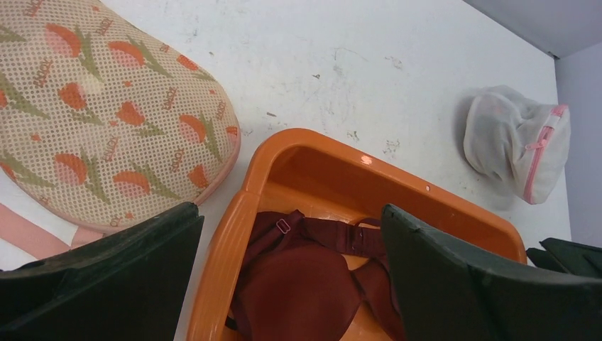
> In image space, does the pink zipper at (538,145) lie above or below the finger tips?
above
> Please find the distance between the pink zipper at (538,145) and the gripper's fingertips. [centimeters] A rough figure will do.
about 45 centimeters
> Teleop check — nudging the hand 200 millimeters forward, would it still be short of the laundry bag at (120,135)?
no
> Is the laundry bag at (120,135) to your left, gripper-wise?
yes
